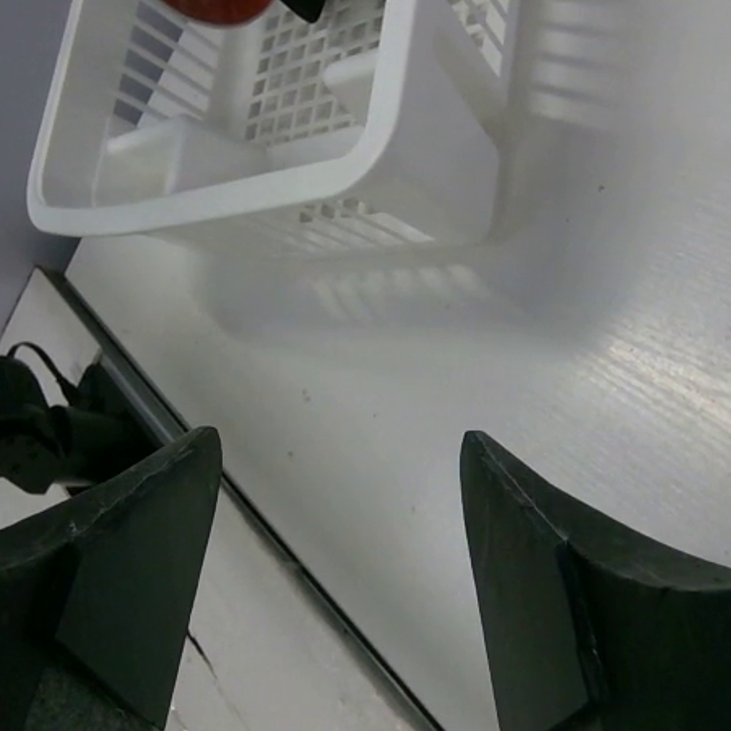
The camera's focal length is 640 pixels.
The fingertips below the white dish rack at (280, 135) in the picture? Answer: Yes.
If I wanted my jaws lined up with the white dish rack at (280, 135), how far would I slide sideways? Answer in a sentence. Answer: Measured sideways from the fingers, the position of the white dish rack at (280, 135) is 60 millimeters to the left.
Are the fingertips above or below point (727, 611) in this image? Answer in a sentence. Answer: The fingertips appear above point (727, 611) in the image.
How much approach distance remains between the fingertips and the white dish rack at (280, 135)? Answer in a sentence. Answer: The forward offset of the white dish rack at (280, 135) from the gripper's fingertips along the tool axis is 368 millimeters.
